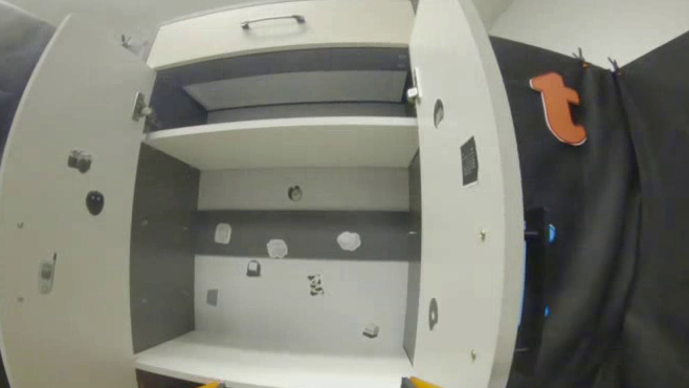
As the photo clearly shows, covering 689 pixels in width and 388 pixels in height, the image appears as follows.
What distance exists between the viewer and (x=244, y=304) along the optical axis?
76.2cm

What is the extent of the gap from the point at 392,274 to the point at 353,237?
0.134 meters

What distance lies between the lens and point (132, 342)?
1.497ft

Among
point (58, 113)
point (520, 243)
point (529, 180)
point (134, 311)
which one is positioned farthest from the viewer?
point (529, 180)

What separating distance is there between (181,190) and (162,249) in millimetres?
169

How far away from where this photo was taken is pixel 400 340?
2.348 ft

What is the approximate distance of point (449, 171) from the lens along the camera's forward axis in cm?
34.3

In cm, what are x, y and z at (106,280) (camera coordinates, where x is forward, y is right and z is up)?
(40.3, -36.4, -13.7)

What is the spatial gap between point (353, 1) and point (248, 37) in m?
0.225

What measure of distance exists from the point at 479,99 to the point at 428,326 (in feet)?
0.987

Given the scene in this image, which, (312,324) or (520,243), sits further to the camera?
(312,324)

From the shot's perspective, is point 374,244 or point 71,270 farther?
point 374,244

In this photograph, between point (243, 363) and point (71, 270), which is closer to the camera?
point (71, 270)

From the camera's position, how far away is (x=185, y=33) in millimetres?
568

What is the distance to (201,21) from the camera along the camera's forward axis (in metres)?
0.576

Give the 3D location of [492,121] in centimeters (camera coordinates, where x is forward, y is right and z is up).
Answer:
(22.3, 10.7, 6.3)

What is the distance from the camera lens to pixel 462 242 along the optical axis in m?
0.289

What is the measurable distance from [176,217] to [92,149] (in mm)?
332

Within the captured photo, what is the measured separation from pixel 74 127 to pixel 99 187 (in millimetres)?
114

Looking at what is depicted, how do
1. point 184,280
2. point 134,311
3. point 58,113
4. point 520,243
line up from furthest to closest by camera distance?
point 184,280, point 134,311, point 58,113, point 520,243

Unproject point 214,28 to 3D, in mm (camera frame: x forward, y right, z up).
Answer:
(568, -244, 391)

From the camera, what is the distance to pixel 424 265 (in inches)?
17.60

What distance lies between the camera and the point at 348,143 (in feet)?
2.045
